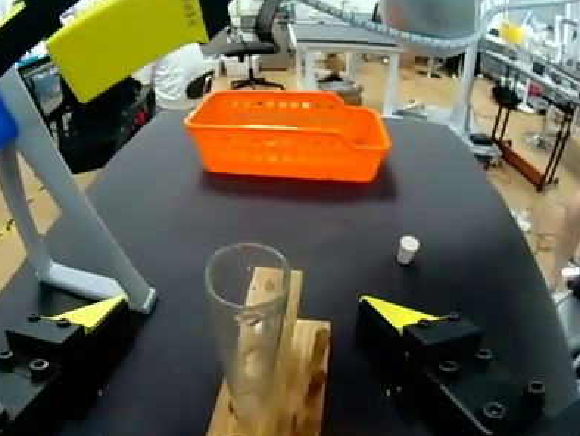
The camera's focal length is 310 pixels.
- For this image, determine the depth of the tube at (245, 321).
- approx. 68 millimetres
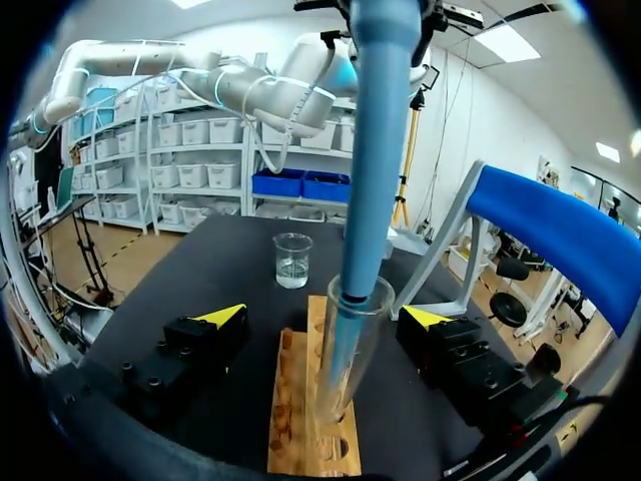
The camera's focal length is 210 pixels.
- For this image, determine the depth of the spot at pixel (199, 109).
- approx. 1627 millimetres
